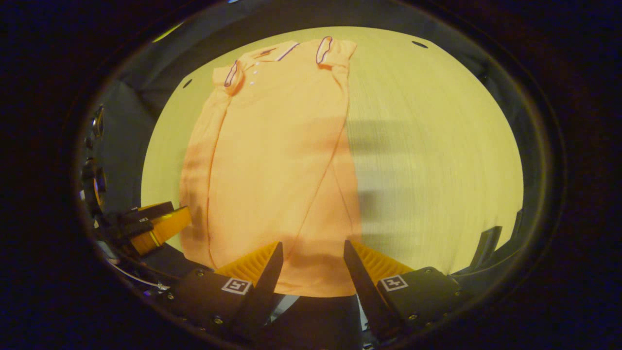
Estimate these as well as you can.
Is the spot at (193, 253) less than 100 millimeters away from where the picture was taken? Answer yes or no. no
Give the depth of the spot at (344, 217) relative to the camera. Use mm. 158 millimeters
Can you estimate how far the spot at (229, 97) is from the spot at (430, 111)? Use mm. 346 millimeters
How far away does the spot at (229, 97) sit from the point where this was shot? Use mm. 234 millimeters
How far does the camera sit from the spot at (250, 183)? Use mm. 189 millimeters
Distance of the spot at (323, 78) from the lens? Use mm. 198 millimeters
